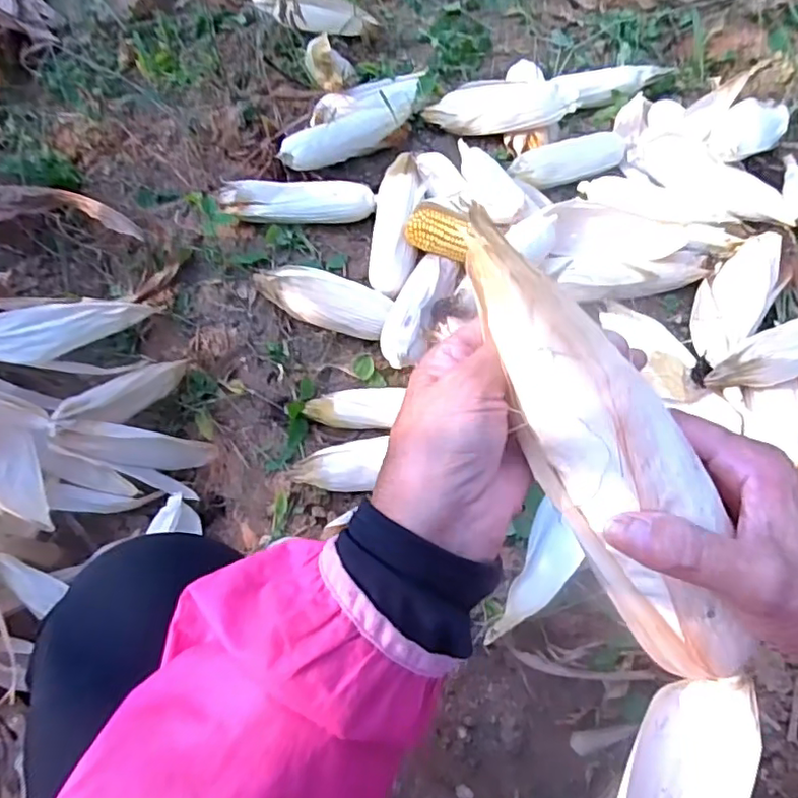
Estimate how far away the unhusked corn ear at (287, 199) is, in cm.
89.6
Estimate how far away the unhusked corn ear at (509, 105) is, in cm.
92.8
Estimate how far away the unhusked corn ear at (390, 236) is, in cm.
86.6
